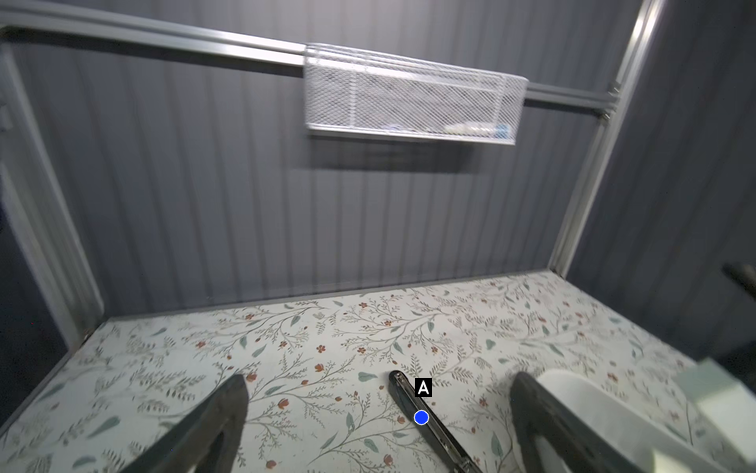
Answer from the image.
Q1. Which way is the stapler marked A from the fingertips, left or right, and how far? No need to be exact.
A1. 6 centimeters right

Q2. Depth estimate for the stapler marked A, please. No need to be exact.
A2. 36 centimeters

